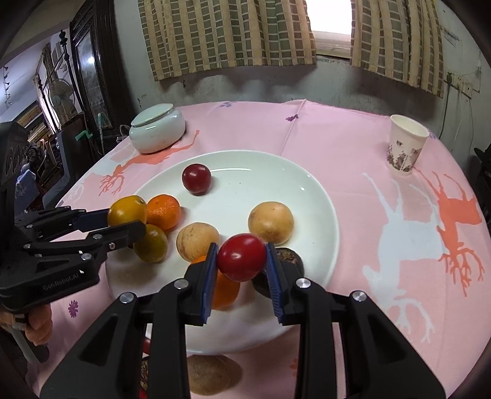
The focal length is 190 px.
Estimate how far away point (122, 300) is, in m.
0.060
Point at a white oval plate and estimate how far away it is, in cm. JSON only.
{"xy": [248, 179], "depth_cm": 25.7}
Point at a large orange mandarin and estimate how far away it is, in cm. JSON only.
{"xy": [162, 208], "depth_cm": 19.8}
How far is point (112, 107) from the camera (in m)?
0.981
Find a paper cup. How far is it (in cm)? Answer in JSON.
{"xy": [399, 154], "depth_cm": 20.8}
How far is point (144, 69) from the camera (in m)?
0.935
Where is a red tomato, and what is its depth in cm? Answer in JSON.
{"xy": [241, 258], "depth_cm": 10.5}
